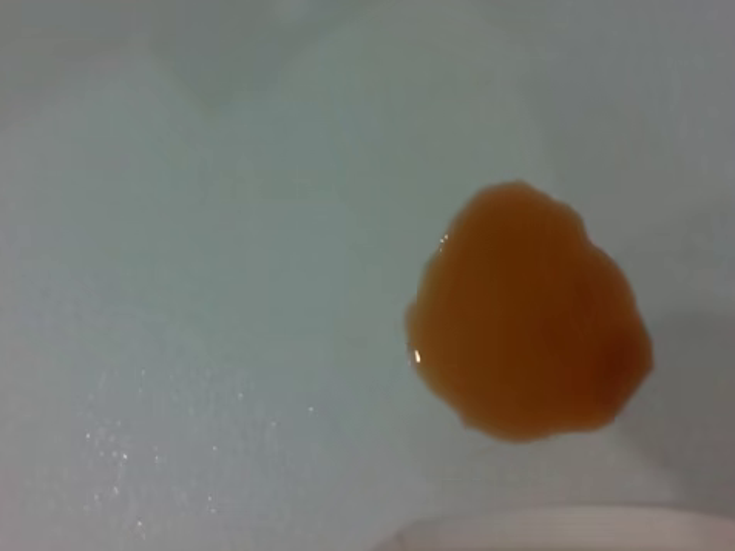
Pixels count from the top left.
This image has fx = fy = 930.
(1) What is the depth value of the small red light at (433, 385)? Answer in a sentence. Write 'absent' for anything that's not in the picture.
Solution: absent
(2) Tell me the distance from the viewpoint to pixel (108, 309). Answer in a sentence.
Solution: It's roughly 217mm from the lens.
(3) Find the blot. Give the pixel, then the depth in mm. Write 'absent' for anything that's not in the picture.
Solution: (530, 331), 217mm
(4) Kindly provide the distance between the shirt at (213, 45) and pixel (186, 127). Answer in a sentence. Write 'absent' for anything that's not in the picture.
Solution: absent
